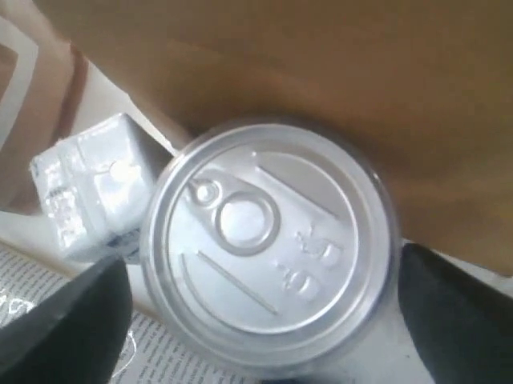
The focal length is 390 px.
<question>What horizontal-and-vertical displacement aligns the gripper with the silver pull-tab lid at [265, 248]? Measure in mm. Format: JSON Use signs: + is right and up.</question>
<answer>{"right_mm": 1, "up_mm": 16}</answer>
